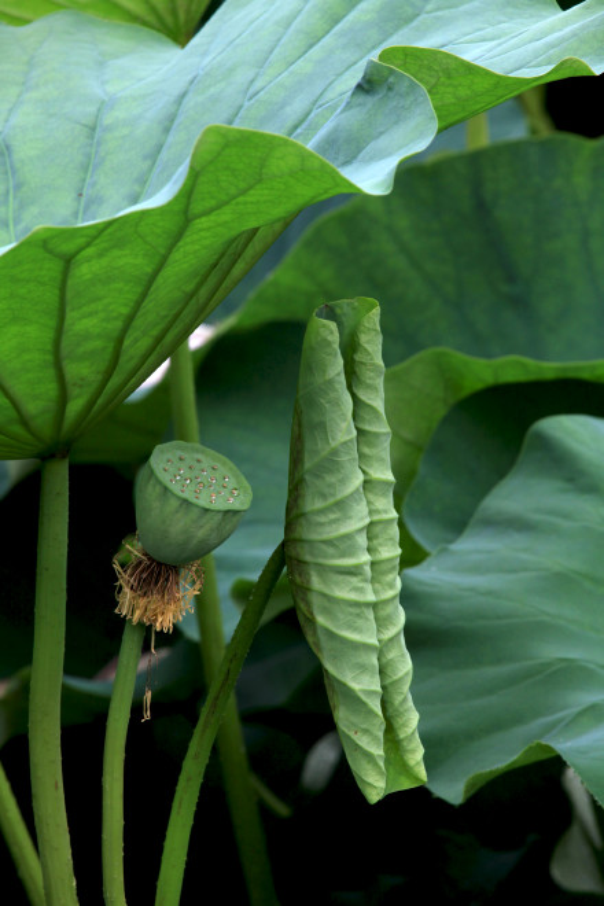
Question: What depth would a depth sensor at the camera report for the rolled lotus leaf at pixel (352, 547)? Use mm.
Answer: ~826 millimeters

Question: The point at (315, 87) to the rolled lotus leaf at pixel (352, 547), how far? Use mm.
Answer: ~285 millimeters

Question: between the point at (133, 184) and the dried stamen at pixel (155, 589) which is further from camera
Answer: The point at (133, 184)

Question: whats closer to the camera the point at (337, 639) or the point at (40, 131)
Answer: The point at (337, 639)

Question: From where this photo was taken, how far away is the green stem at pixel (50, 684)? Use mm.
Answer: ~873 millimeters

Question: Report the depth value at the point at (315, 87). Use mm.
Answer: ~918 millimeters

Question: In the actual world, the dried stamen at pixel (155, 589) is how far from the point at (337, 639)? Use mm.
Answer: ~103 millimeters

